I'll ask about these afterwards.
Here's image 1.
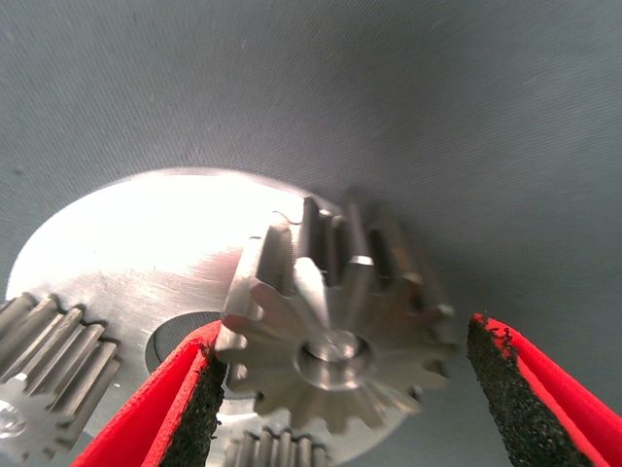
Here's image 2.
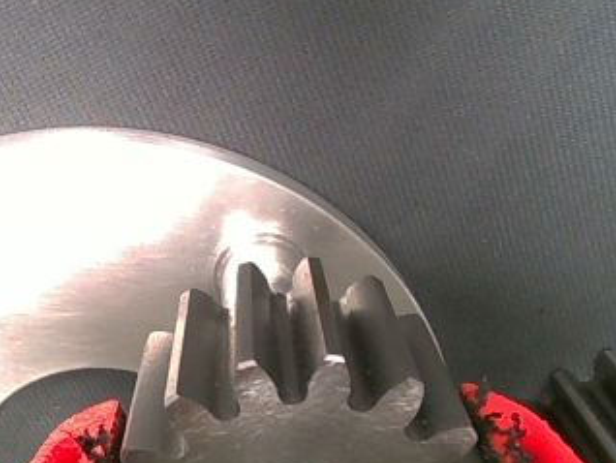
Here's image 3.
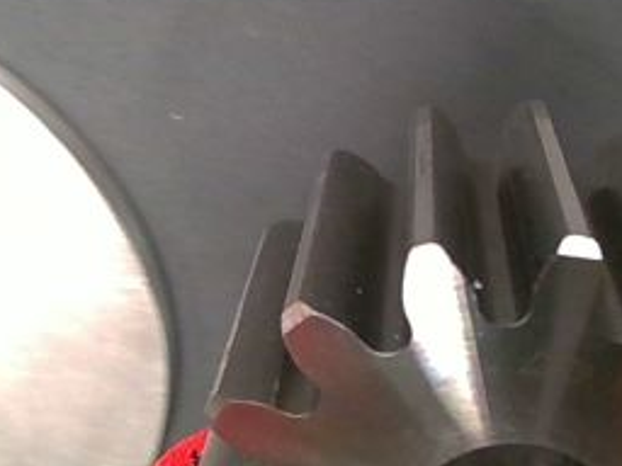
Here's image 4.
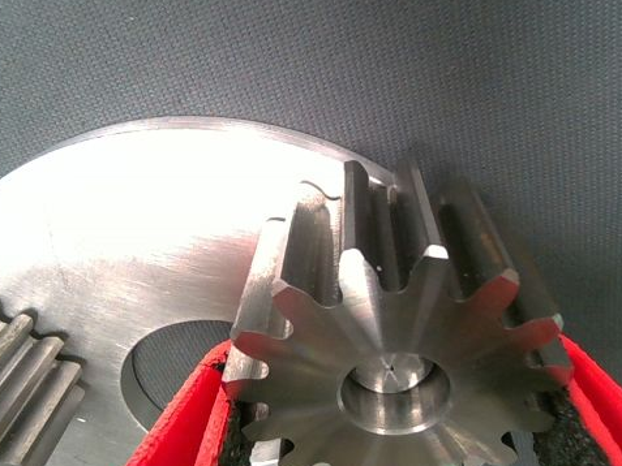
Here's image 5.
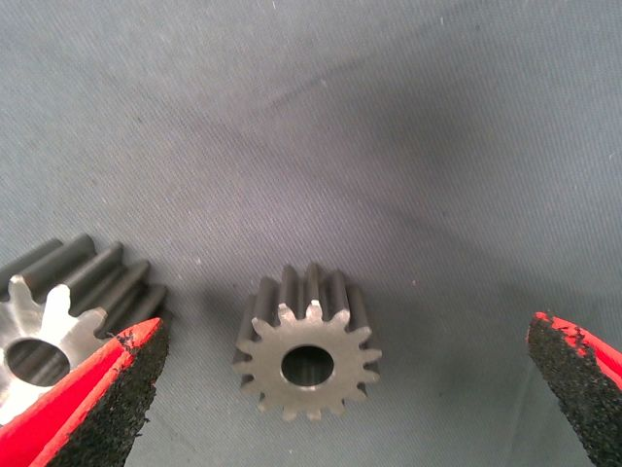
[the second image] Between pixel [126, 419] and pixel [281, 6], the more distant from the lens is pixel [281, 6].
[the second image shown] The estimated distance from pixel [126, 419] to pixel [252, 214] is 4.8cm.
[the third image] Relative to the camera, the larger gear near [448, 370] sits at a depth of 6.7cm.
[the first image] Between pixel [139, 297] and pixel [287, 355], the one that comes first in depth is pixel [287, 355].
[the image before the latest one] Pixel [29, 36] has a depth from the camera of 8.9cm.
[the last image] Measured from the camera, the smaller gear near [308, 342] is 10.3cm away.
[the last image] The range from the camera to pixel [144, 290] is 11.9cm.
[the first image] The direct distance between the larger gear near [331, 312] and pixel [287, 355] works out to 1.4cm.
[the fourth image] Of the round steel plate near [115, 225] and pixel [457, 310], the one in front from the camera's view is pixel [457, 310].
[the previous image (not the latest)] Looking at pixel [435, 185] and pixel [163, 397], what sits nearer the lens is pixel [435, 185].
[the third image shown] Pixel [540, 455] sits 8.0cm from the camera.
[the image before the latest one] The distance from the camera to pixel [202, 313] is 11.0cm.
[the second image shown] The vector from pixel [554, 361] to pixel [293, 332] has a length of 8.9cm.
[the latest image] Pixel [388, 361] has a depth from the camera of 13.6cm.
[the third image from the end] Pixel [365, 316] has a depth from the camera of 7.0cm.
